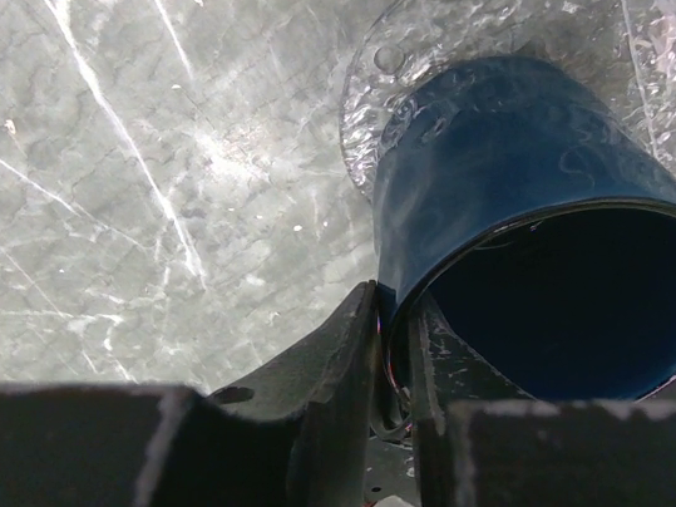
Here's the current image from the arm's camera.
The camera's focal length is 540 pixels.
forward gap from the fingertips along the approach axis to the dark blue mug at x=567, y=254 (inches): 1.4
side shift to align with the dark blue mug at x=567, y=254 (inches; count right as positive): 2.4
